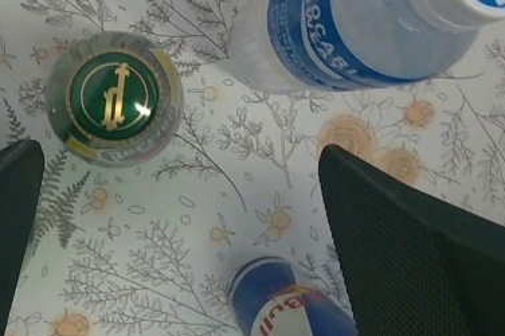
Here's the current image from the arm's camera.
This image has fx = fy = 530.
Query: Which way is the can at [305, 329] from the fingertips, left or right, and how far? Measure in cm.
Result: 5.6 cm to the right, more or less.
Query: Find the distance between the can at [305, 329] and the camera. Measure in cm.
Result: Close to 23.2 cm.
